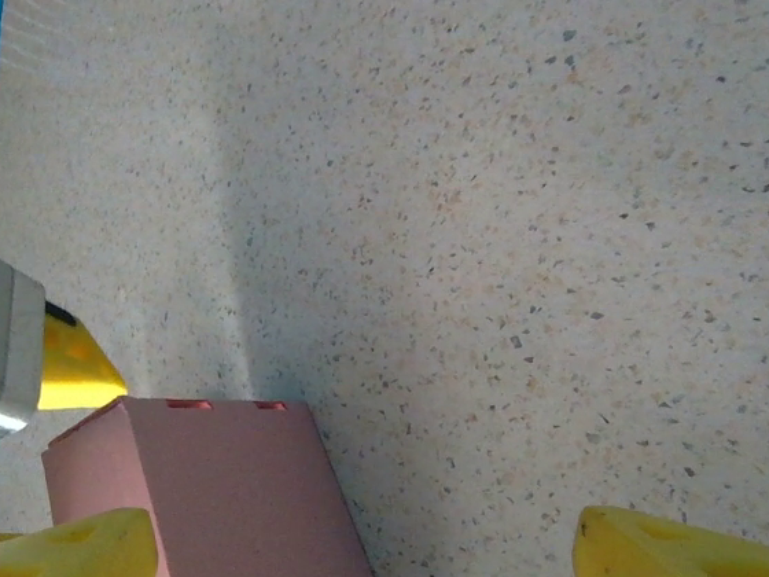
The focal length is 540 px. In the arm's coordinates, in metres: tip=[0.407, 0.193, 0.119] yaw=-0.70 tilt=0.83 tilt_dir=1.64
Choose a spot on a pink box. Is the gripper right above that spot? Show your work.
Pink box: at (265, 573)
Spot straight below the gripper: (562, 462)
Error right in the image ~ -0.083 m
Error up in the image ~ -0.036 m
Image right, in the arm's axes = (cos(yaw), sin(yaw)) = (cos(-0.70), sin(-0.70)) = (0.765, -0.644)
Image up, in the arm's axes = (-sin(yaw), cos(yaw)) = (0.644, 0.765)
Move = error right * image right + error up * image up = -0.083 * (0.765, -0.644) + (-0.036) * (0.644, 0.765) = (-0.087, 0.026) m
New position = tip + move = (0.407, 0.193) + (-0.087, 0.026) = (0.320, 0.219) m
Distance to move = sqrt((-0.087)**2 + 0.026**2) = 0.091 m
Lined up (within 0.02 m)? 0.091 >= 0.02, so no
